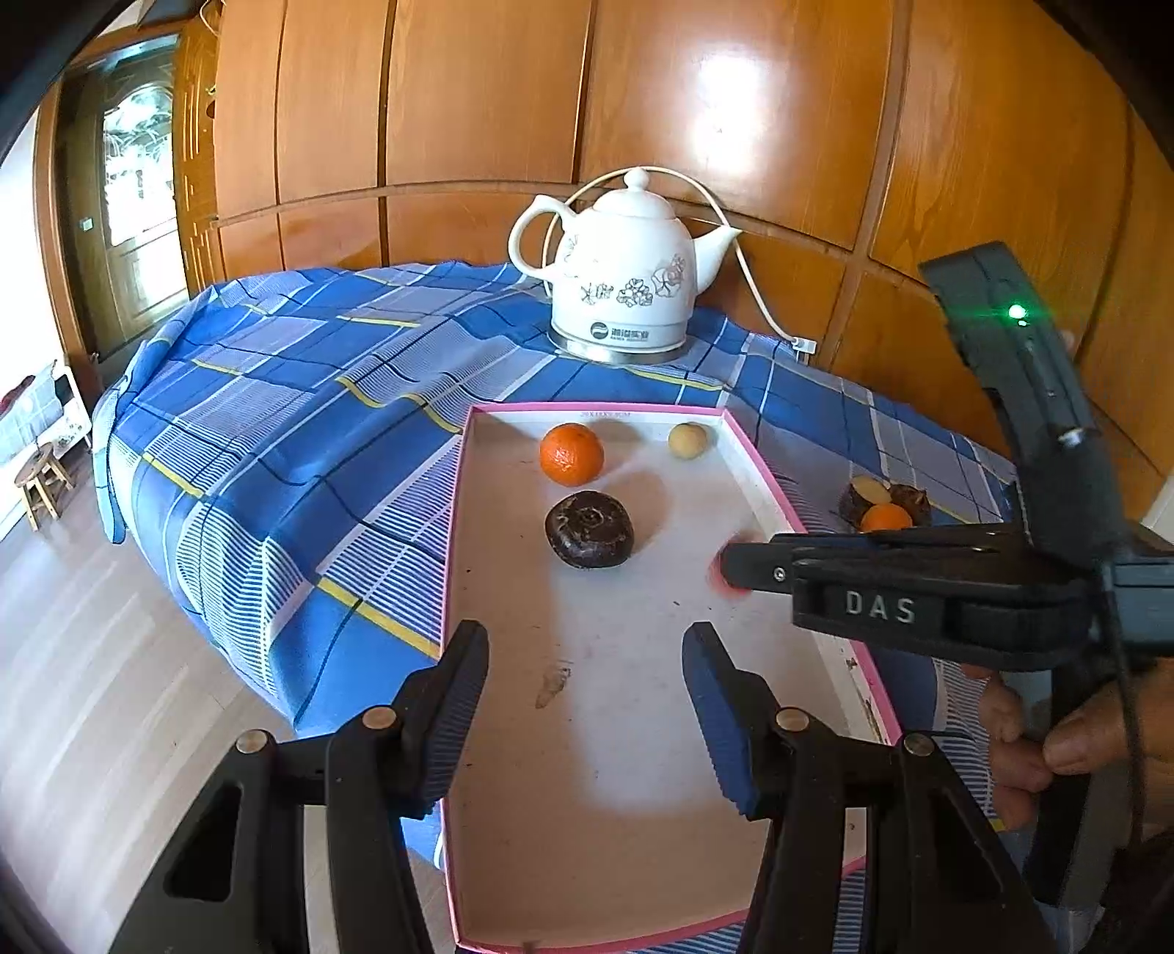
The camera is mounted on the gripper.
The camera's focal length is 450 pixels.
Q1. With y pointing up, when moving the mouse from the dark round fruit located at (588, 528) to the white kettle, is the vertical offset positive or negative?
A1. positive

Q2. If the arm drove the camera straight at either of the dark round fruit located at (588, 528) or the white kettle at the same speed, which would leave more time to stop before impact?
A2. the white kettle

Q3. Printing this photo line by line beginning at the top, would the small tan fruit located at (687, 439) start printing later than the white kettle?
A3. yes

